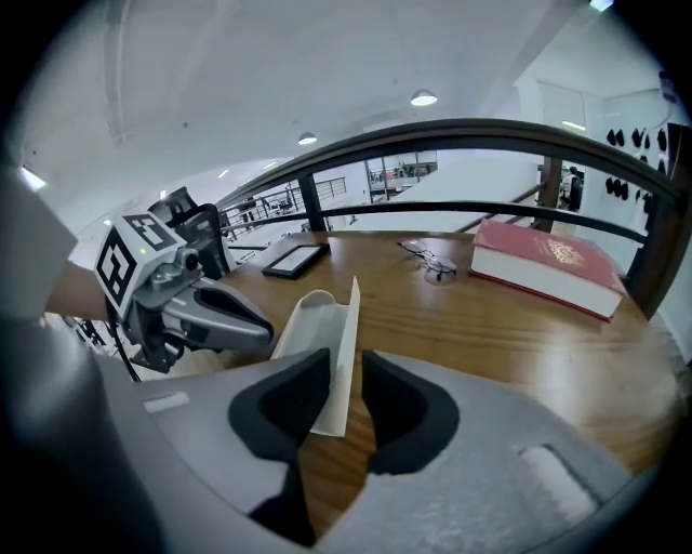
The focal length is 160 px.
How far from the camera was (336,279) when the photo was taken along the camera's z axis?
11.76 inches

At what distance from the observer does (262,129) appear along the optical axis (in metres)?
2.89

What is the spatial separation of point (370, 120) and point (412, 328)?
5.78m

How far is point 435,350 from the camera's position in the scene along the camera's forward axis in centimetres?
15.0

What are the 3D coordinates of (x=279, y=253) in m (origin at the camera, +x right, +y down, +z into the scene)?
(-0.213, -0.052, 0.480)

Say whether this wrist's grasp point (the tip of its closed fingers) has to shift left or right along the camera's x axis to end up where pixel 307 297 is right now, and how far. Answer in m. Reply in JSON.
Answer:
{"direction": "left", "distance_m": 0.052}

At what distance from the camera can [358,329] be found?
197 millimetres

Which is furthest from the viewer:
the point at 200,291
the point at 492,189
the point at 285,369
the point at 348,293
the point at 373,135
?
the point at 492,189

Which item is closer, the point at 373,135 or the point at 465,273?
the point at 465,273

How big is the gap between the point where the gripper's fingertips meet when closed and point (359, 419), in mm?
75

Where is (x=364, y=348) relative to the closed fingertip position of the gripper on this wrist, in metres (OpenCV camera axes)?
(0.025, 0.034, 0.064)

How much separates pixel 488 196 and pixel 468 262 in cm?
182.4

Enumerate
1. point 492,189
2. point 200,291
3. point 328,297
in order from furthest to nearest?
point 492,189, point 328,297, point 200,291

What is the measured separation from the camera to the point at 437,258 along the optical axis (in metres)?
0.28

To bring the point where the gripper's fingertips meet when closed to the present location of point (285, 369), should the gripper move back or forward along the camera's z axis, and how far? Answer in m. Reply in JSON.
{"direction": "back", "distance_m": 0.032}

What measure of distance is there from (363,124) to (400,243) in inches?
224.54

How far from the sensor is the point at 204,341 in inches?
4.32

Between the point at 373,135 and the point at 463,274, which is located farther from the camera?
the point at 373,135

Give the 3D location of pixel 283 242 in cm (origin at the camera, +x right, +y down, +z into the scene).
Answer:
(-23.5, -10.1, 56.6)

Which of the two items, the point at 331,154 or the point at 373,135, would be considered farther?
the point at 331,154

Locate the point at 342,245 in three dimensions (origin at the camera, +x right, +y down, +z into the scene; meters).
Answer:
(-0.017, -0.069, 0.437)

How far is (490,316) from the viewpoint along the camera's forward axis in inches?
6.33

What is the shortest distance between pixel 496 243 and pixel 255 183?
936mm

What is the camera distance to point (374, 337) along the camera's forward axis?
7.18 inches

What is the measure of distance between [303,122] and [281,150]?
100.7 centimetres

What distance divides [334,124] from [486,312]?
5949 millimetres

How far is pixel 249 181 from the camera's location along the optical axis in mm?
723
